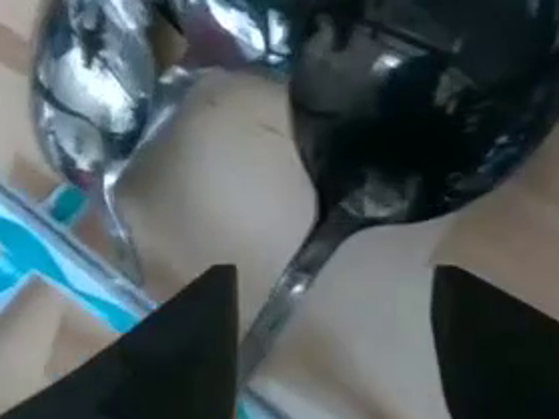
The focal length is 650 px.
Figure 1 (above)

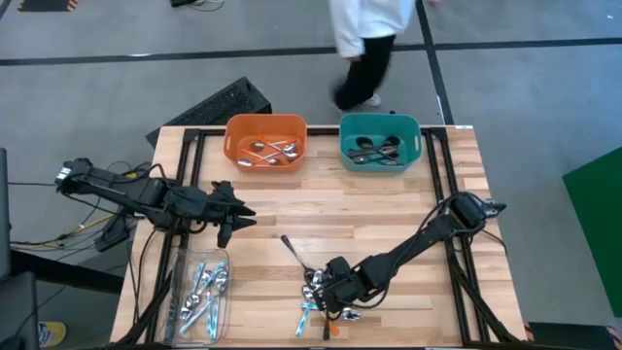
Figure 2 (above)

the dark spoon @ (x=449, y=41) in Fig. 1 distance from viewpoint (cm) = 8.9
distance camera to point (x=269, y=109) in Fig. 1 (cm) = 13.4
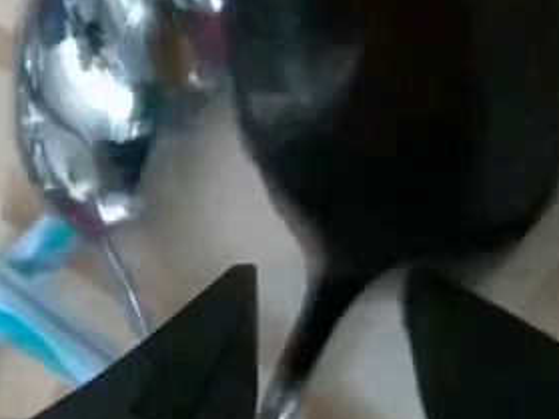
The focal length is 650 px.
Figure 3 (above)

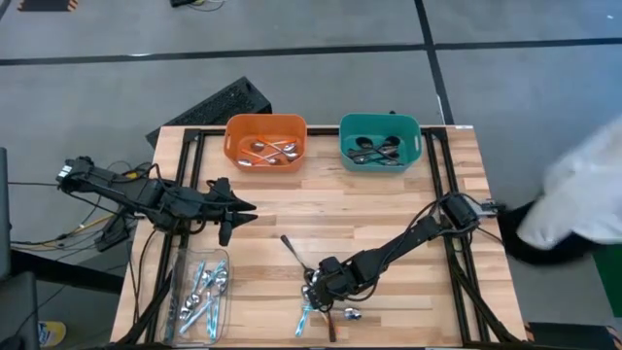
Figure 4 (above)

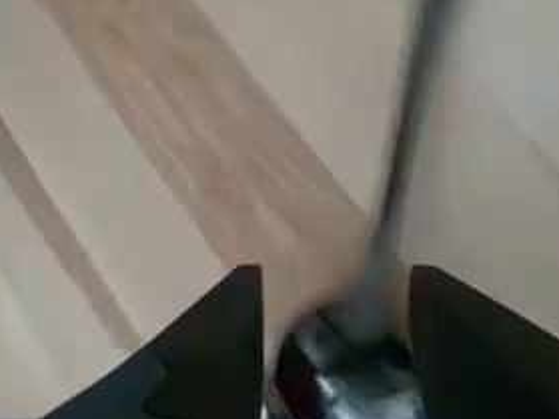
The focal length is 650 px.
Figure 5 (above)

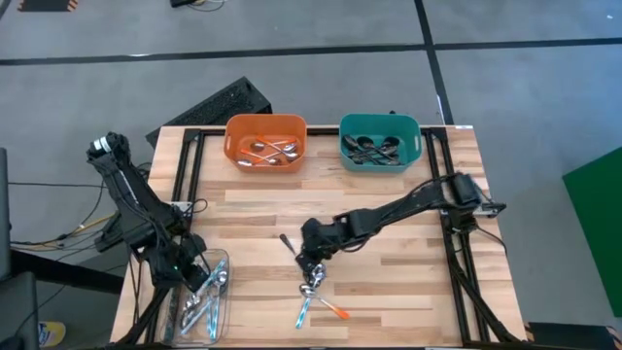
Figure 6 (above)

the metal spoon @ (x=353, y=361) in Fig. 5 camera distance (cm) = 17.7
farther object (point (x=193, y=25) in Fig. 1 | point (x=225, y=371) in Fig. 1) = point (x=193, y=25) in Fig. 1
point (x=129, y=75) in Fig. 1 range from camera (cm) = 12.6
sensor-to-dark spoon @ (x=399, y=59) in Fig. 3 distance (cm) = 7.9
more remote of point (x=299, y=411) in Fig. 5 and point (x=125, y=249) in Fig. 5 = point (x=125, y=249) in Fig. 5
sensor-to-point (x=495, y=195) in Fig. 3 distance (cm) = 8.9
